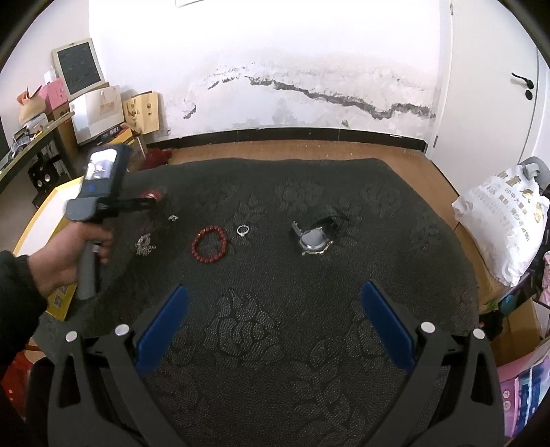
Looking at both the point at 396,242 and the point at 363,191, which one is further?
the point at 363,191

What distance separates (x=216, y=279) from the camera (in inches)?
10.74

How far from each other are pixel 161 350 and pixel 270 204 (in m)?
0.316

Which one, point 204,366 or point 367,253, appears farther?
point 367,253

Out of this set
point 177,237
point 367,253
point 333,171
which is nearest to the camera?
point 367,253

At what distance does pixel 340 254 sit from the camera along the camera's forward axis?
0.952 feet

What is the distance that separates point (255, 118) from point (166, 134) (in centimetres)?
81.1

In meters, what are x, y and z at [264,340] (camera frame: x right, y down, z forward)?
(-0.013, 0.131, 0.214)

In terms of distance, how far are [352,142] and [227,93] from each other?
1.049 metres

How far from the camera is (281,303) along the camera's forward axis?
0.246 metres

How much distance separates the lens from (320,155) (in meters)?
1.374

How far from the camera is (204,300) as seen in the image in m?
0.251

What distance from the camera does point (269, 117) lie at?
57.23 inches

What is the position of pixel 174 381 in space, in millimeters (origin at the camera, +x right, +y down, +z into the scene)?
(-119, 182, 174)

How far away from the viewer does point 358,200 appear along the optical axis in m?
0.369

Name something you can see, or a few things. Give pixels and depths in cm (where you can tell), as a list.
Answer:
- red bead bracelet (210, 244)
- silver chain (145, 244)
- watch (315, 234): 27.4 cm
- dark patterned cloth (275, 193): 39.3 cm
- small ring (173, 217)
- silver ring (242, 229)

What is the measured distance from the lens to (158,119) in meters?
1.361

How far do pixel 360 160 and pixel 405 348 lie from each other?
49.2 centimetres
